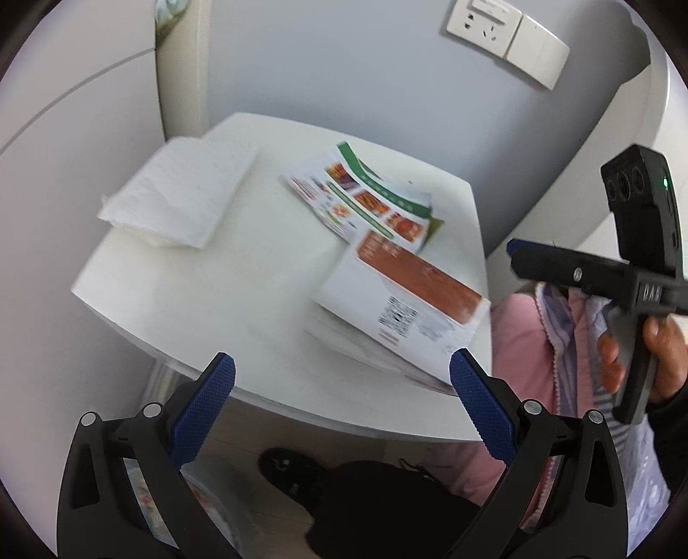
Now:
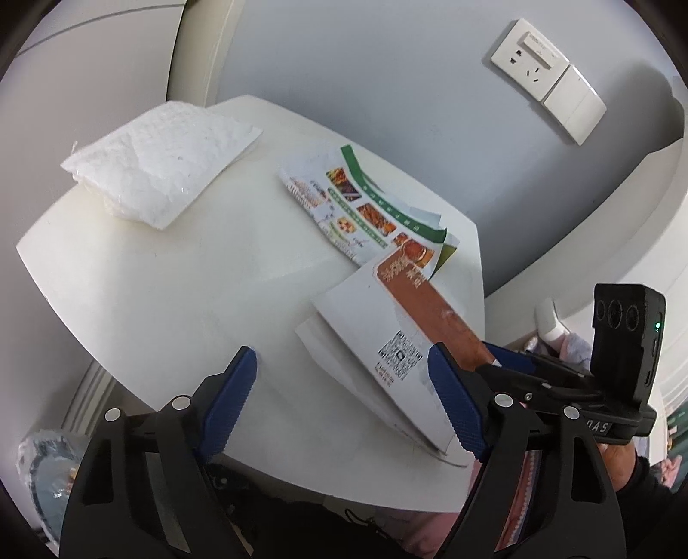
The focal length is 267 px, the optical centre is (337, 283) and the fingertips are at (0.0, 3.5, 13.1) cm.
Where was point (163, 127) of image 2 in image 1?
[176, 165]
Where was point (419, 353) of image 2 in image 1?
[413, 310]
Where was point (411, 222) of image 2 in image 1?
[405, 202]
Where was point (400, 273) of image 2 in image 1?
[378, 249]
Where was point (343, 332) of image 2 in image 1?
[344, 314]
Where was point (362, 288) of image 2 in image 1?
[350, 272]
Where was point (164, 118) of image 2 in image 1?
[174, 157]
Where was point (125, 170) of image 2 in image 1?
[157, 209]
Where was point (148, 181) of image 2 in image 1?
[179, 213]
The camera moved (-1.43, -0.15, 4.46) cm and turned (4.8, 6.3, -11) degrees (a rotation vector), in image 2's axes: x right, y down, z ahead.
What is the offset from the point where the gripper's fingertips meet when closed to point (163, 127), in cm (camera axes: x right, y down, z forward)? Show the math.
Match in image 1: (176, 165)
Lens distortion: too large to triangulate
Depth ~ 15.3 cm
Right of the camera ~ -14.1 cm
Down from the camera ~ -12.7 cm
From the fingertips = (right, down, depth) - fingertips = (-14.1, -12.7, 15.3) - (0.0, 3.5, 13.1) = (-14.1, -16.2, 2.2) cm
Between the fingers? no
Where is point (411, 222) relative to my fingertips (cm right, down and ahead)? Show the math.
Match in image 1: (405, 202)
Lens distortion: small
Without the rotation = (405, 202) rotated by (-4.8, -6.3, 11) degrees = (385, 238)
Parallax in x = 385 - 411 = -26 px
Pixels from centre = 385 - 337 = 48 px
Depth = (focal length * move right - pixels from centre * move ahead) / parallax = (267 * (-1.43) - 48 * 4.46) / (-26) = (-381.81 - 214.08) / (-26) = -595.89 / (-26) = 22.9 cm
Right of the camera ~ 6.7 cm
Down from the camera ~ -5.6 cm
From the fingertips = (right, down, depth) - fingertips = (6.7, -5.6, 22.9) - (0.0, 3.5, 13.1) = (6.7, -9.1, 9.8) cm
Between the fingers? no
